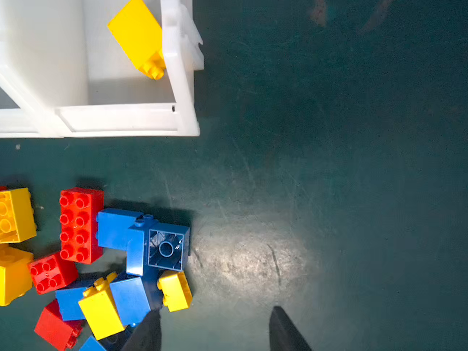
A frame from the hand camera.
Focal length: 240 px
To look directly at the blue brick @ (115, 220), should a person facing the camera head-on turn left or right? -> right
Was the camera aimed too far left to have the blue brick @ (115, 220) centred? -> no
